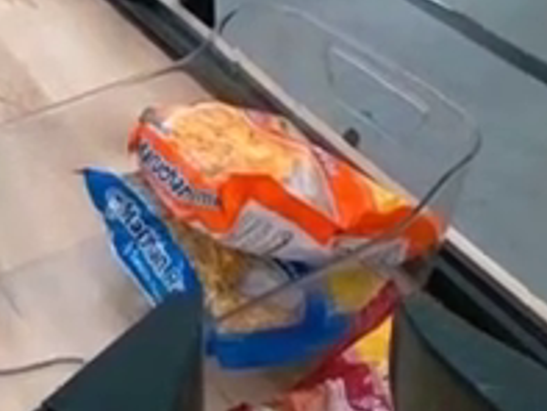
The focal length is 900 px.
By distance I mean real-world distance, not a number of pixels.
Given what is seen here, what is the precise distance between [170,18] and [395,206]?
1.017ft

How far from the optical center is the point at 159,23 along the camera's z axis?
0.663 metres

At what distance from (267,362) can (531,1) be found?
2355 millimetres

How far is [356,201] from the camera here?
41.0 centimetres

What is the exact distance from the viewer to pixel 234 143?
423 mm

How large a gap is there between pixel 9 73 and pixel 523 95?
68.86 inches

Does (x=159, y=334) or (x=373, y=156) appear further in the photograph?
(x=373, y=156)

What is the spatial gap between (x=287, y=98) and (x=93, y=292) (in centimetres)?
15.3

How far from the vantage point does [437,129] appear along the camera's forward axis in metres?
0.432

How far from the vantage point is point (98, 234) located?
0.503 m

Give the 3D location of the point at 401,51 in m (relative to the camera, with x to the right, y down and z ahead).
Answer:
(0.321, -0.395, 2.321)

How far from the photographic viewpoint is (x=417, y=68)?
2265mm

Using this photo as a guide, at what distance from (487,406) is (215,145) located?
0.352 metres

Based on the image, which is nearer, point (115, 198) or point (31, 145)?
point (115, 198)

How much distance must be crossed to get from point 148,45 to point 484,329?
336 mm

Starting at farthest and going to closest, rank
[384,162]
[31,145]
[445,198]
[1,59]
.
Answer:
[1,59] → [31,145] → [384,162] → [445,198]

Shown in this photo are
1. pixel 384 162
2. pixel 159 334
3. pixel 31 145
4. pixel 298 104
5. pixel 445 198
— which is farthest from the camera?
pixel 31 145

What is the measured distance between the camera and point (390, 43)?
235.6 cm

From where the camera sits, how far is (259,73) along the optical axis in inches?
21.30

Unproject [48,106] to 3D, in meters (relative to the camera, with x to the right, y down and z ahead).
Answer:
(-0.152, -0.066, 0.596)

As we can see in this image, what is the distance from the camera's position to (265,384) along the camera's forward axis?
424 millimetres

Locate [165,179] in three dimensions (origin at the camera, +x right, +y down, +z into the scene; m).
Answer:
(-0.052, -0.013, 0.426)
